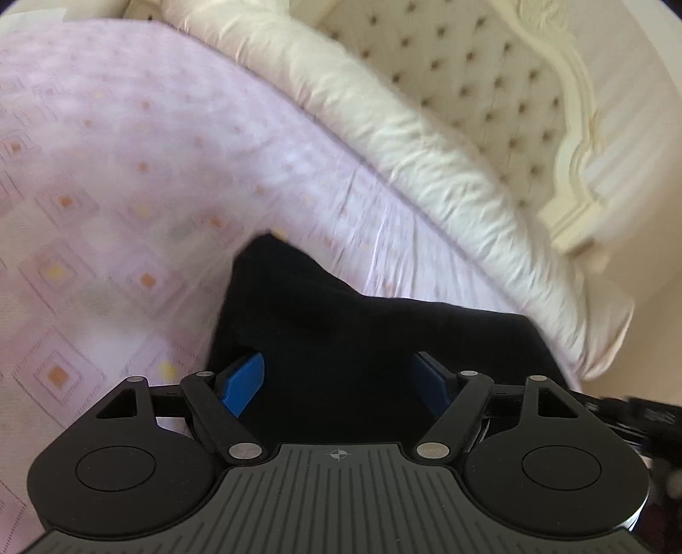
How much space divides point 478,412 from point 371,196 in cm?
44.2

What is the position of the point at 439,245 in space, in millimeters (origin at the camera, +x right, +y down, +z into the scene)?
(189, -68, 562)

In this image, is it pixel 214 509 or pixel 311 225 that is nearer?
pixel 214 509

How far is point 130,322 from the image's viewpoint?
0.455 ft

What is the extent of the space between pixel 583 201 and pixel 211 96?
1.639 meters

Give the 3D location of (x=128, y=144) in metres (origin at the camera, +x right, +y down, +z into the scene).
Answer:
(-0.175, -0.116, 0.208)

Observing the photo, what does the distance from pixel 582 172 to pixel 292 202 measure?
1534 millimetres

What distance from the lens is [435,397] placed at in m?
0.112

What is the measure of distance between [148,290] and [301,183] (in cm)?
23.9

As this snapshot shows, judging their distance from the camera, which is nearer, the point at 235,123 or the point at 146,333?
the point at 146,333

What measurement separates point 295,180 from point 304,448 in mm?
328

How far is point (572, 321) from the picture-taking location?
66.6 cm

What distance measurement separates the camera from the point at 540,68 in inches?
35.27

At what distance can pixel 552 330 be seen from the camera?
0.665 m

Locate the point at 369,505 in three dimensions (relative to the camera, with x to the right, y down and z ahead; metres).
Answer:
(0.006, 0.039, 0.045)

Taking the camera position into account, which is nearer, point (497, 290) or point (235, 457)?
point (235, 457)

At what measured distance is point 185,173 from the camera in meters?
0.235

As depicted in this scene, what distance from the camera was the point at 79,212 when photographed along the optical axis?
0.148 meters

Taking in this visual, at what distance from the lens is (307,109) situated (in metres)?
0.546

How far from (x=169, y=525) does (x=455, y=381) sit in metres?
0.097

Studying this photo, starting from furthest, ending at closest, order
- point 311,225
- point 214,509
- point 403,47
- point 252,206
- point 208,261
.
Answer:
point 403,47
point 311,225
point 252,206
point 208,261
point 214,509

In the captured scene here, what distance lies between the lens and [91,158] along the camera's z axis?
0.571 feet

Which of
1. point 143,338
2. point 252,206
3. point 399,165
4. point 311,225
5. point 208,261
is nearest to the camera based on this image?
point 143,338
